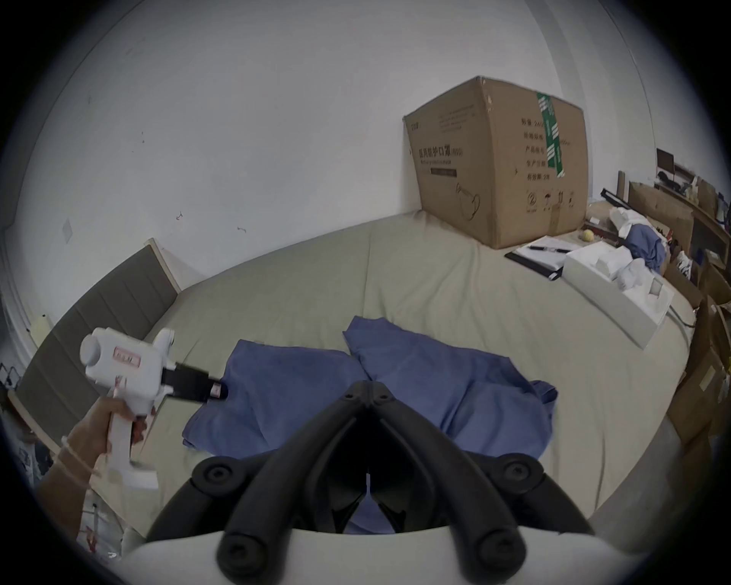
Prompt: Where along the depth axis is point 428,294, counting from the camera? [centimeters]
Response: Somewhere near 44.4 centimeters.

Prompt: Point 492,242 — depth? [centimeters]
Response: 55.8 centimeters.

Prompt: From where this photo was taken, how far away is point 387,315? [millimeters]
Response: 420 millimeters, roughly.

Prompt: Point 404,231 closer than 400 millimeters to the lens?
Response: No.

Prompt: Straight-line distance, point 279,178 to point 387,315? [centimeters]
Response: Approximately 86.0 centimeters.

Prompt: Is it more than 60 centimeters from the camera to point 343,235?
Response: Yes.

